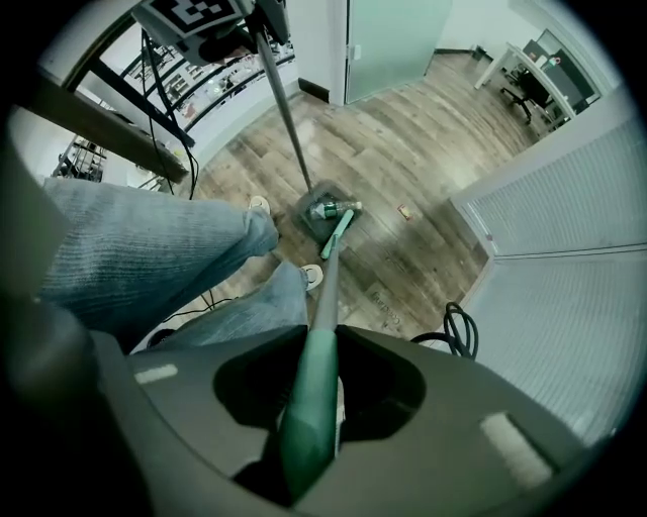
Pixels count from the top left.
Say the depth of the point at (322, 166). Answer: ~78.8 centimetres
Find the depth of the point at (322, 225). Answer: ~76.8 centimetres
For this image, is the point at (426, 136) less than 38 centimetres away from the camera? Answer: no
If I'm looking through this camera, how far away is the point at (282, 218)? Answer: ~78.1 centimetres
